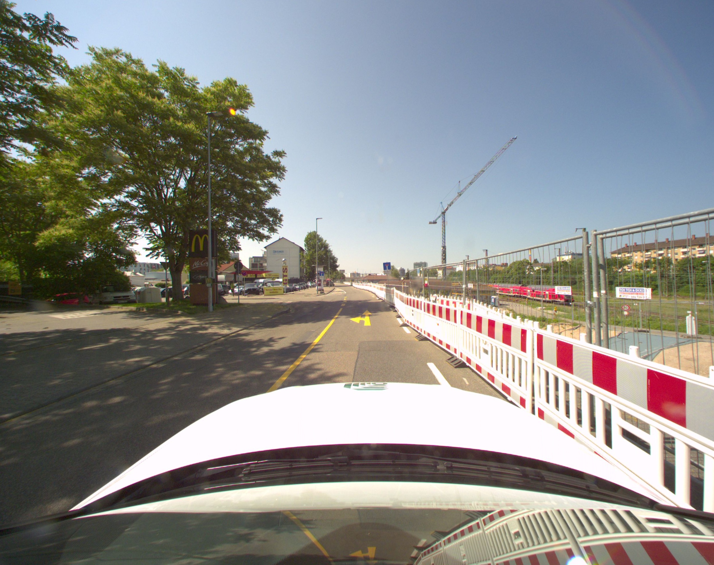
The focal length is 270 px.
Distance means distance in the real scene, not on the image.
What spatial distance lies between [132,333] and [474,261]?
10276 millimetres

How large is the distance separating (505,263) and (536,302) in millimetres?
69044

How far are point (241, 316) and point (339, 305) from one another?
664 cm

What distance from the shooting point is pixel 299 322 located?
1108cm

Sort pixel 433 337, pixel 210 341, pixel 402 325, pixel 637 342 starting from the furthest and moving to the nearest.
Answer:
pixel 637 342 → pixel 402 325 → pixel 210 341 → pixel 433 337

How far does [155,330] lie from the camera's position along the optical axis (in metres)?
9.00

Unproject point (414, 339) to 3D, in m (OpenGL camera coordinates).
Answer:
(1.39, -1.53, -7.06)

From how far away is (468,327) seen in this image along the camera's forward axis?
16.1 feet

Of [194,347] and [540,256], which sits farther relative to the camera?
[194,347]

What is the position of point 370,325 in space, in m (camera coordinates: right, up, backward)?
(0.29, -1.56, -9.50)

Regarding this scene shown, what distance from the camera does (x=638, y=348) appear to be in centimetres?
1480

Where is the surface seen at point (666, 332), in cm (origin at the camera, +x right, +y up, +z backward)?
(1995, -336, -1752)

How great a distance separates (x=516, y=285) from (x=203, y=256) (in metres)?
16.0

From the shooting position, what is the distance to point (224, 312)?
45.4ft

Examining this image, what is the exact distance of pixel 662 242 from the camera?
210 centimetres

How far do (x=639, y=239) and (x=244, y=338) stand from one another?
862 centimetres

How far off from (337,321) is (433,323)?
16.9 feet

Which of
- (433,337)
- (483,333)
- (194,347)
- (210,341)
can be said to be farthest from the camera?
(210,341)

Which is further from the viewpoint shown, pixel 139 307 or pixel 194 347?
pixel 139 307

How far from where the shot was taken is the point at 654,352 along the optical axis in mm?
13758

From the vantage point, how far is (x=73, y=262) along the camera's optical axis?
18646 mm

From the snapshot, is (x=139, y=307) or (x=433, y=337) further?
(x=139, y=307)

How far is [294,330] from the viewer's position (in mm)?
9038
